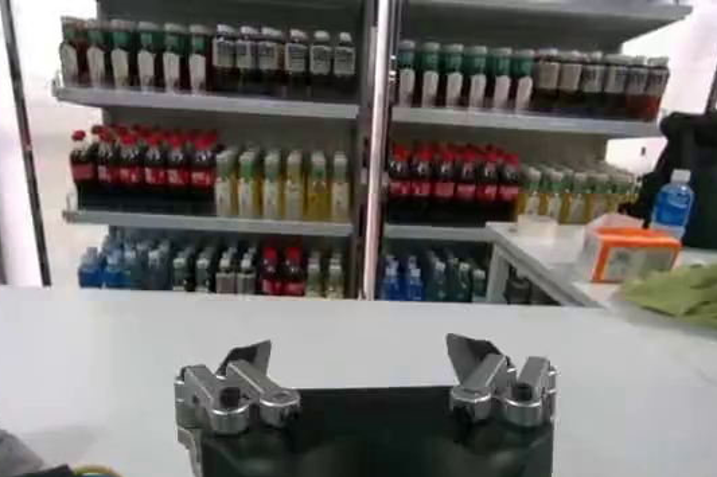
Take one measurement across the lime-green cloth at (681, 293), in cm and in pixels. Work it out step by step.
Real size ≈ 8.5 cm
Endpoints: (679, 268), (685, 320)
Apparent size = √((685 - 679)² + (320 - 268)²) = 52 px
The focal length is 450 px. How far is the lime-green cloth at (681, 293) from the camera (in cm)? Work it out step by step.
Distance = focal length · real size / apparent size = 450 · 8.5 / 52 = 73.6 cm
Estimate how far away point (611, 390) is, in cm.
49.2
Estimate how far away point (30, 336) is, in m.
0.519
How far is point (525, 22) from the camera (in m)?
1.471
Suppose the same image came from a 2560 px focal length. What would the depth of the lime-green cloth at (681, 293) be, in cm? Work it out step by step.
Distance = focal length · real size / apparent size = 2560 · 8.5 / 52 = 418.5 cm
